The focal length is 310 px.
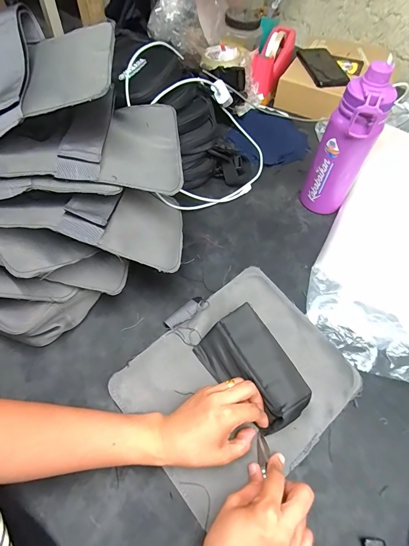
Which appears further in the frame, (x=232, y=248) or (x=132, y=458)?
(x=232, y=248)

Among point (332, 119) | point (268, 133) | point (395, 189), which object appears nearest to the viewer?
point (332, 119)

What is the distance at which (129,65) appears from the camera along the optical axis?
0.543 m

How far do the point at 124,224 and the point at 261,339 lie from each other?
0.237 meters

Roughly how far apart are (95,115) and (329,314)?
0.431 metres

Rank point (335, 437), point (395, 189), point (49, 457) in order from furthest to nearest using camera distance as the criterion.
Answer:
point (395, 189)
point (335, 437)
point (49, 457)

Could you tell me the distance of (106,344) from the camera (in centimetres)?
43.0

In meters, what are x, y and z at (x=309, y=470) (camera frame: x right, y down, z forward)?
(0.121, 0.226, 0.359)

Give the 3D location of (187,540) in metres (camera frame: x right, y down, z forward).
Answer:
(-0.018, 0.274, 0.320)

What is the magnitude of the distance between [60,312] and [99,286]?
6.3 centimetres

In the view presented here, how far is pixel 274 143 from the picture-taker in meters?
0.684

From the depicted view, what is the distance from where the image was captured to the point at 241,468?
0.350 meters

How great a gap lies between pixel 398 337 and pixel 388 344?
0.057 ft

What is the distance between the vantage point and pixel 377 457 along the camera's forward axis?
371 millimetres

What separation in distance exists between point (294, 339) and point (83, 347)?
0.947 feet

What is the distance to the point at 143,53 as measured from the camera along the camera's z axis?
1.821ft

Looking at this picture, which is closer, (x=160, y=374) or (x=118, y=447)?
(x=118, y=447)

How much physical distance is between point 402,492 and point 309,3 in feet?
3.953

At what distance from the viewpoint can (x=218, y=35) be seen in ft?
2.525

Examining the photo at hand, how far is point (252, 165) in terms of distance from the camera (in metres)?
0.646

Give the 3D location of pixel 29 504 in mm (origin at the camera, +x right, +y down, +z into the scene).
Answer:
(-184, 243, 328)

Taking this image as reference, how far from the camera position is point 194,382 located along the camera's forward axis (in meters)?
0.391
